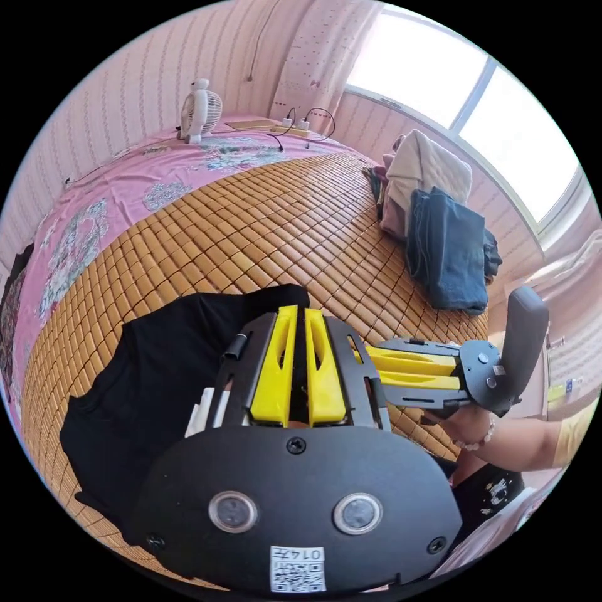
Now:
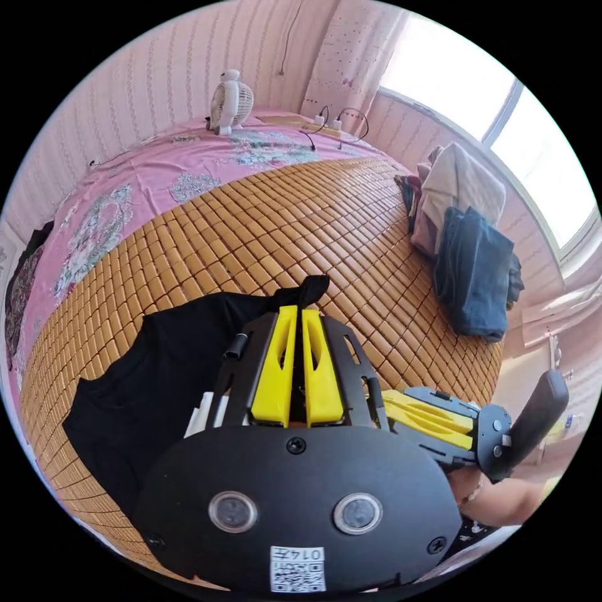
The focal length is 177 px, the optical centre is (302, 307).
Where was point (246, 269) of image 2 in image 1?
[218, 267]
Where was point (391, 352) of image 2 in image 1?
[370, 333]
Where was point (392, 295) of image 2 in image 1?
[365, 278]
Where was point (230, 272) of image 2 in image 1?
[203, 271]
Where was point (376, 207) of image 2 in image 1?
[344, 198]
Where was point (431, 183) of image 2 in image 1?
[395, 169]
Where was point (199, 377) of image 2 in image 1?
[180, 379]
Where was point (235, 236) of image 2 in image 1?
[206, 237]
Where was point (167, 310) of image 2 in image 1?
[144, 316]
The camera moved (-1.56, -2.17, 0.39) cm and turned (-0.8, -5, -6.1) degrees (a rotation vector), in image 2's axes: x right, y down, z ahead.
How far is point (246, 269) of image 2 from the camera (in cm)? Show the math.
Same point in image 1: (218, 267)
Lens distortion: too large to triangulate
Depth by eye ≈ 27.4 cm
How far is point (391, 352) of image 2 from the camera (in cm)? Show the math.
Same point in image 1: (370, 333)
Lens distortion: too large to triangulate
Depth by eye ≈ 26.6 cm
